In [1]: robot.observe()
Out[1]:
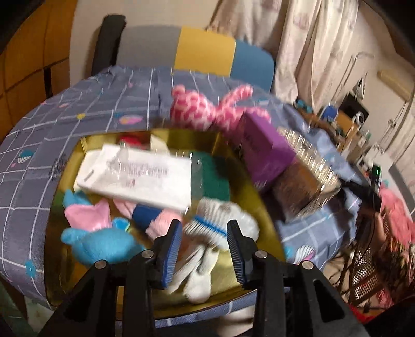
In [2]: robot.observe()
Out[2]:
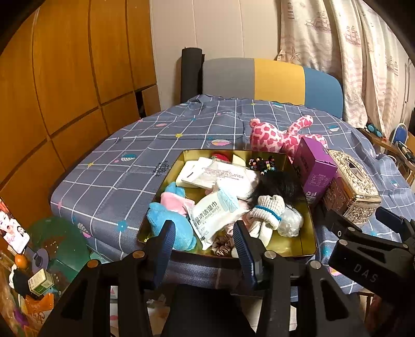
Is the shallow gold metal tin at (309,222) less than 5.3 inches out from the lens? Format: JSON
{"result": false}
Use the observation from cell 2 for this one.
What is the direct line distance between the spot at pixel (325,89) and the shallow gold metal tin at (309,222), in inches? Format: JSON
{"result_in": 46.4}
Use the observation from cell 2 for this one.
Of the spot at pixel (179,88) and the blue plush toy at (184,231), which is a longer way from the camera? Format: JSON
{"result": "spot at pixel (179,88)"}
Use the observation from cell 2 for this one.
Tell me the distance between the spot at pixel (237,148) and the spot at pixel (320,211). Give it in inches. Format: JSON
{"result_in": 12.4}
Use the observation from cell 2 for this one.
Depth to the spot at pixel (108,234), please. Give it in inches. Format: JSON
{"result_in": 11.6}
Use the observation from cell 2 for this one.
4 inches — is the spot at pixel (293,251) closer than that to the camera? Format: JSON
{"result": false}
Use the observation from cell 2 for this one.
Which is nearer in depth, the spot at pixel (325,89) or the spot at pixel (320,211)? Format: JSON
{"result": "spot at pixel (320,211)"}
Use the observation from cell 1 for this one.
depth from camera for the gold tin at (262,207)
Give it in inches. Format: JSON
{"result_in": 7.9}
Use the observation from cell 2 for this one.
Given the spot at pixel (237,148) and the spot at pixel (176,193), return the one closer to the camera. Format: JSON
{"result": "spot at pixel (176,193)"}
